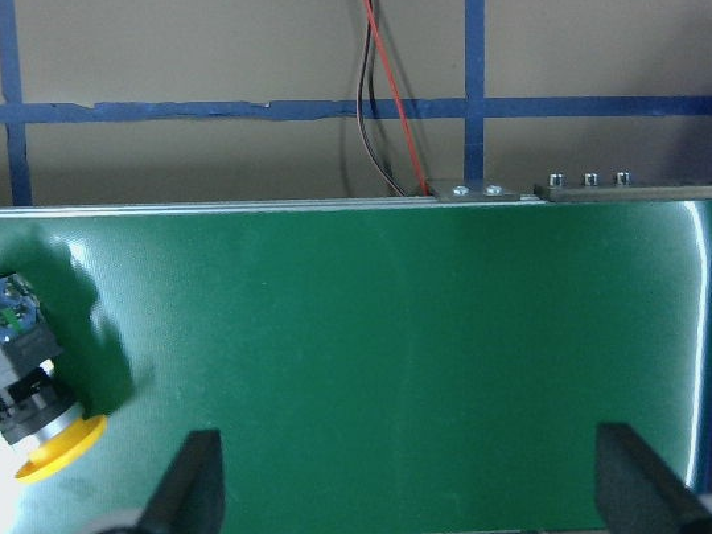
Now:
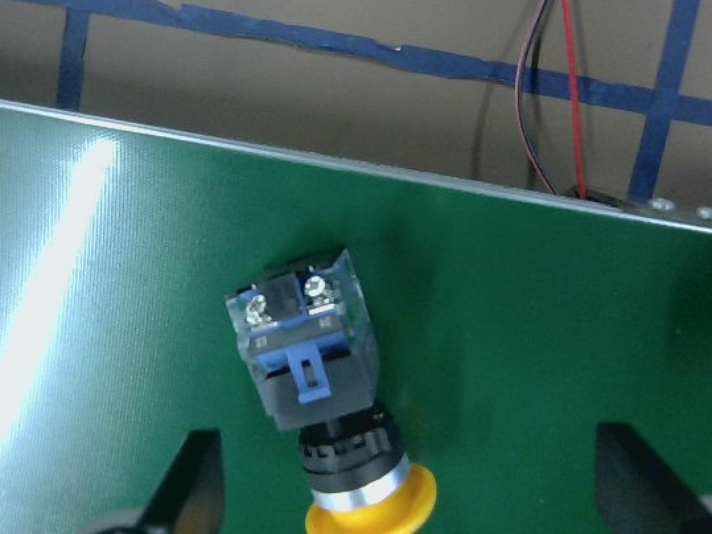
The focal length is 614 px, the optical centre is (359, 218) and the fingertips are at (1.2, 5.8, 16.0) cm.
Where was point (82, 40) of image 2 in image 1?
[23, 145]
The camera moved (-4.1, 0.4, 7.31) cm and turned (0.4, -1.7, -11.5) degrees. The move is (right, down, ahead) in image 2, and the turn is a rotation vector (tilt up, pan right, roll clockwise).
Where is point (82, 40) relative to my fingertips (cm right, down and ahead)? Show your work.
In image 1: (23, 145)
Lens distortion: small
Without the rotation = (23, 145) rotated by (-0.4, 1.7, 11.5) degrees = (67, 88)
Disparity in y = 88 - 40 = 48 px
Pixels from centre = 88 - 218 = -130 px
Depth = (focal length · move down - pixels from centre · move ahead) / disparity = (614 · 0.4 - (-130) · 7.31) / 48 = (245.6 - (-950.3)) / 48 = 1195.9 / 48 = 24.9 cm
Right of the camera = (x - centre x) · depth / focal length = (82 - 359) · 24.9 / 614 = -11.2 cm
Down from the camera = (y - centre y) · depth / focal length = (40 - 218) · 24.9 / 614 = -7.2 cm
Offset = (right, down, depth) - fingertips = (-11.2, -7.2, 24.9) - (1.2, 5.8, 16.0) = (-12.4, -13.0, 8.9) cm
If I closed now, would that point be between the fingertips? no
